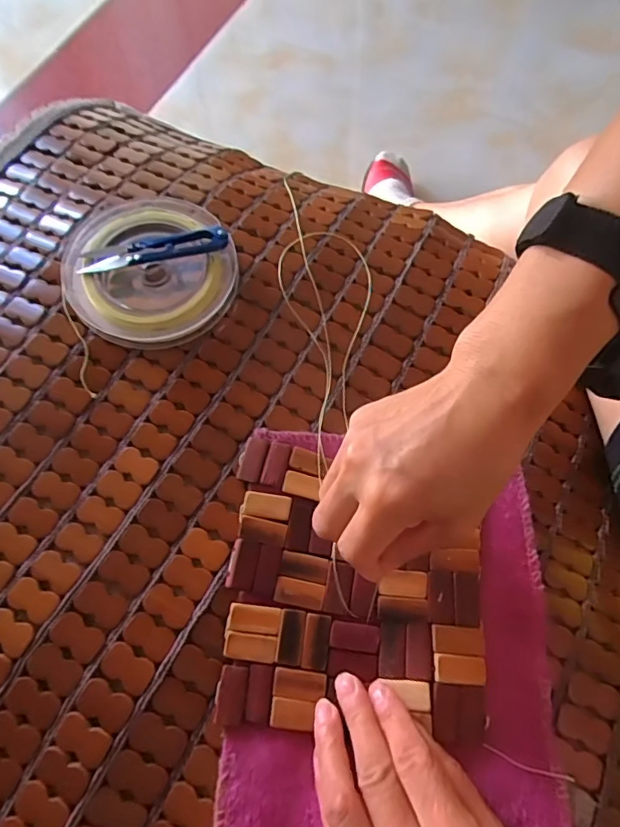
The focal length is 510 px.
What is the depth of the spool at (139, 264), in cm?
35.5
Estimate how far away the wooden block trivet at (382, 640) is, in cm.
28.7
